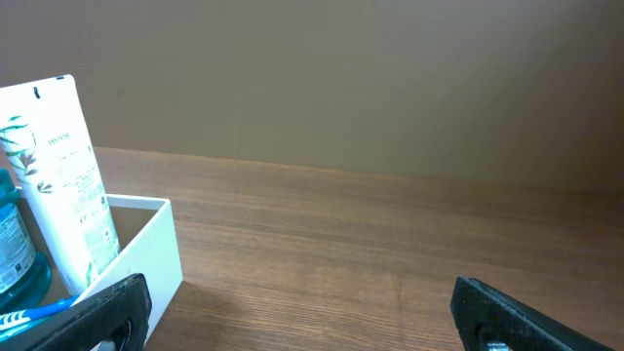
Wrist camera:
Relative to the gripper, is the bottle at [44, 140] on the left? True or false?
true

Measured only along the gripper's pointing direction, how far away from the fingertips is the bottle at [44, 140]? Answer in cm. Reply in plain English.
13.9 centimeters.

